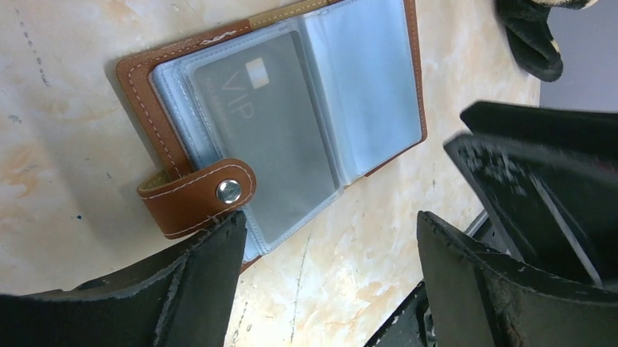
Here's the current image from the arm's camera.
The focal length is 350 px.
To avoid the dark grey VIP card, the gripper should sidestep right.
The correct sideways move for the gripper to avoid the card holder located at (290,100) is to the right.
